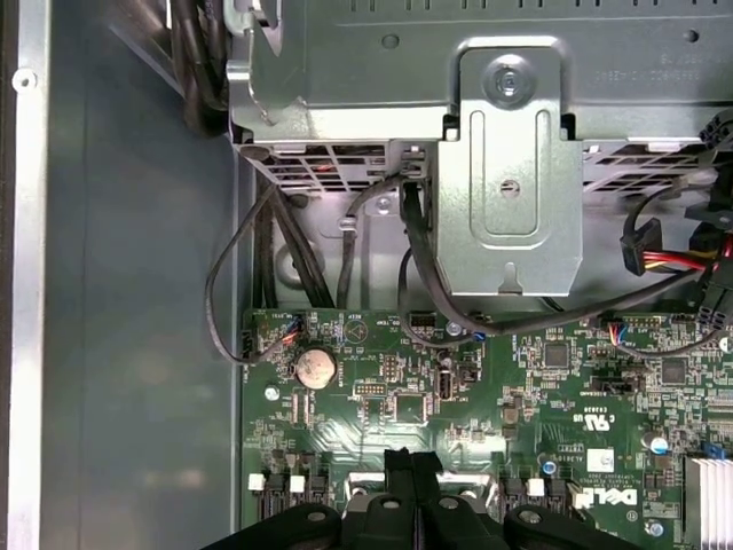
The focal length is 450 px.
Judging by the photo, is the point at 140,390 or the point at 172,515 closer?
the point at 140,390

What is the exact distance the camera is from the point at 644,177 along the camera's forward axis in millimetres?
204

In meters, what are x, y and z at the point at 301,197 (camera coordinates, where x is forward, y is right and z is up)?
(0.250, -0.036, 0.046)

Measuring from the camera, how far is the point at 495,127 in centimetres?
15.2

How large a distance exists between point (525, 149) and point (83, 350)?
0.14 m

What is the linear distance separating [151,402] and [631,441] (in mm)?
223

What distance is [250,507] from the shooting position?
0.24 meters

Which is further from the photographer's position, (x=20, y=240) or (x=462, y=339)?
(x=462, y=339)

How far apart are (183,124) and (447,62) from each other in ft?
0.34

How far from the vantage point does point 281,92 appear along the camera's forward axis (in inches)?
4.81

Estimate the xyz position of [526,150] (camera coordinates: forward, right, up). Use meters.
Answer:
(0.151, 0.054, 0.044)

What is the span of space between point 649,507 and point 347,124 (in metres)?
0.23

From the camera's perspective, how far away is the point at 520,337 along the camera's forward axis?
0.23m

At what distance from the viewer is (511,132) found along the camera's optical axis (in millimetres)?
152

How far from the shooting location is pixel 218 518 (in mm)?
214

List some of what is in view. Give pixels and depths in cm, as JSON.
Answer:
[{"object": "metal drive cage", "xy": [510, 162], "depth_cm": 15.2}]

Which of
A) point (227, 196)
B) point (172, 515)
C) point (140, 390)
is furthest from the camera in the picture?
point (227, 196)

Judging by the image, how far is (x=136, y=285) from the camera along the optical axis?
0.14 metres
